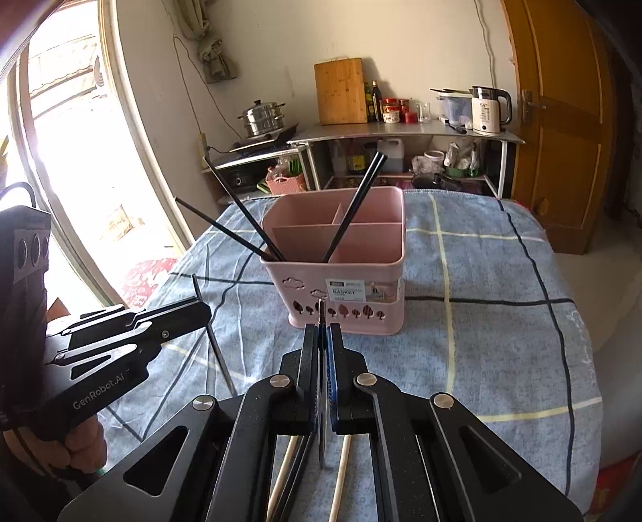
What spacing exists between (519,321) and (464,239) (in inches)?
7.20

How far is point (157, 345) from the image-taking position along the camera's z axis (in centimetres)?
11.6

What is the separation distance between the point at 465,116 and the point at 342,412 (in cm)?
145.3

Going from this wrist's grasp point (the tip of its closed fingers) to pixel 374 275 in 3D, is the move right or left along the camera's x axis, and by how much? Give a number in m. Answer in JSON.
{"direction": "right", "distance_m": 0.049}

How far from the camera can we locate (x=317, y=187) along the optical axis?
133.1 cm

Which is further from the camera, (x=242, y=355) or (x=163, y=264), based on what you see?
(x=163, y=264)

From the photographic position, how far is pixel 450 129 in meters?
0.97

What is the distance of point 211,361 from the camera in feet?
0.97

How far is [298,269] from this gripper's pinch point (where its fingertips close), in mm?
123

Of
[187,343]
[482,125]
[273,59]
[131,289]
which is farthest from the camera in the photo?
[131,289]

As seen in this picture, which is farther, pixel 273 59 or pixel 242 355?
pixel 273 59

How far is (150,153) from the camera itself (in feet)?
3.43

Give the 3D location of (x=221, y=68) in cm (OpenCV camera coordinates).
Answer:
(-68.7, -140.6, 119.6)

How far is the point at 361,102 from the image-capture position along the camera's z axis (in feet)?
4.00

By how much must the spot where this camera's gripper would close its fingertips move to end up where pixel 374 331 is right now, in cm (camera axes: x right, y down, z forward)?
(6.3, 3.6, 15.2)

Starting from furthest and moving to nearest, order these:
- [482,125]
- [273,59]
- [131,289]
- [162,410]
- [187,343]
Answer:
[131,289]
[273,59]
[482,125]
[187,343]
[162,410]

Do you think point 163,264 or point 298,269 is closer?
point 298,269

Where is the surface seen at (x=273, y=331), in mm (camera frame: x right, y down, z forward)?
(-60, 81, 313)

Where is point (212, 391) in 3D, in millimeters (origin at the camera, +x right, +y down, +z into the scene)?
(-134, 152, 260)

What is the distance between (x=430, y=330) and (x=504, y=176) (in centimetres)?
115.7

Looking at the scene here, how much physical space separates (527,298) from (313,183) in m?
1.22

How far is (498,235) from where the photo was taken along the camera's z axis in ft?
1.18

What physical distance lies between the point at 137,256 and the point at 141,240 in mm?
468

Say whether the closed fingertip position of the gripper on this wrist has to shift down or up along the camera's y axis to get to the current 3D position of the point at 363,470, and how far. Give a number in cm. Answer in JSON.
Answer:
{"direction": "down", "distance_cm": 14.8}

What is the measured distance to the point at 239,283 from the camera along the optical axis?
403 millimetres

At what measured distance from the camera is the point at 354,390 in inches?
2.98

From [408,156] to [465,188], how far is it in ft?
1.39
